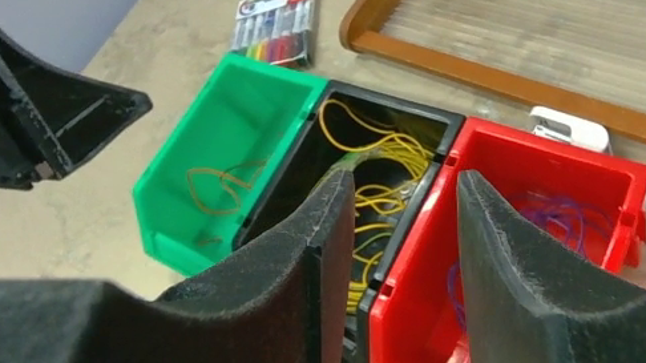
1. Relative to my fingertips, how far to the side is the green bin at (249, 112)? No need to be exact.
left 6 inches
2. How far forward along the gripper's axis does the green bin sit relative to the gripper's fingertips? No need to be exact.
10 inches
